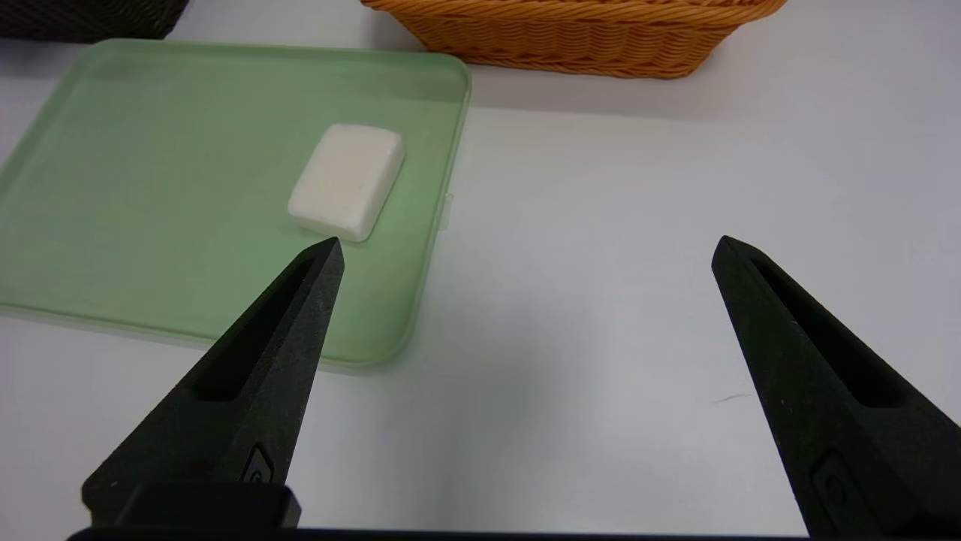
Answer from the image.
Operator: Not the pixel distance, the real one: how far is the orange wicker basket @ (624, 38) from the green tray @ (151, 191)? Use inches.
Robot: Roughly 15.2 in in a straight line.
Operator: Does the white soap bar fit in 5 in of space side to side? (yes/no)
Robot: yes
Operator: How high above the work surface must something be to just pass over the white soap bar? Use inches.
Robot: Its top is 1.2 in up.
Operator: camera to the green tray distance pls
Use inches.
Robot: It's 15.5 in away.
